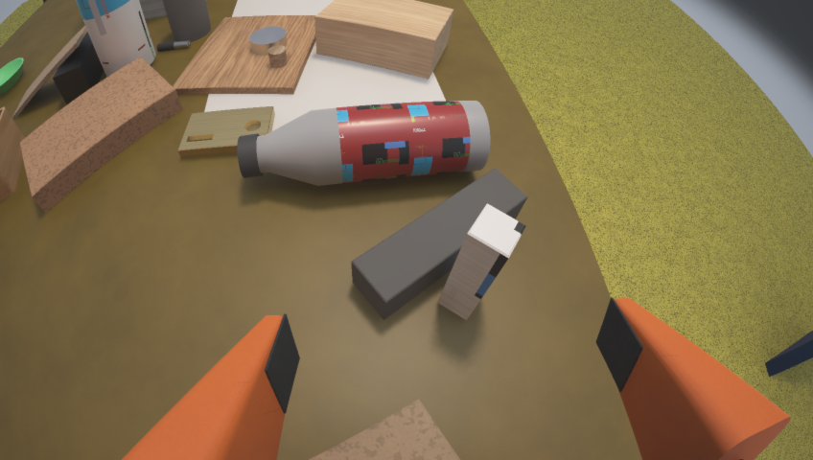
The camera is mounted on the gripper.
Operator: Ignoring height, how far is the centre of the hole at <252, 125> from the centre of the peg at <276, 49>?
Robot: 9.5cm
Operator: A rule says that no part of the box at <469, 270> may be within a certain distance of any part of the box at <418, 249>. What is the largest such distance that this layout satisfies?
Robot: 0.5cm
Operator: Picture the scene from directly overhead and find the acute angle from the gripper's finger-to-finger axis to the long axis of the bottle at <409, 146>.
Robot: 10 deg
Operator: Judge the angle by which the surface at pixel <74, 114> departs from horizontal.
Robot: 0 deg
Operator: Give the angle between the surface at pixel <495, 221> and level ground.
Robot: 0 deg
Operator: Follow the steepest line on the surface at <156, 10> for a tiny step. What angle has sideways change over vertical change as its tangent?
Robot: 9 deg
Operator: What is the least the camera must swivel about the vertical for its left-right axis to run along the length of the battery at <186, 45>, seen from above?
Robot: 1 deg
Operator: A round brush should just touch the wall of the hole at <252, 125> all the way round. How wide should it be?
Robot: 1.4cm
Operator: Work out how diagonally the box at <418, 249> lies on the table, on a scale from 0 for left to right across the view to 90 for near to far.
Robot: 40 deg
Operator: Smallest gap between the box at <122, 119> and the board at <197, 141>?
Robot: 2.8cm
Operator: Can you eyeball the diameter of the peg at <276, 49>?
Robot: 1.8cm
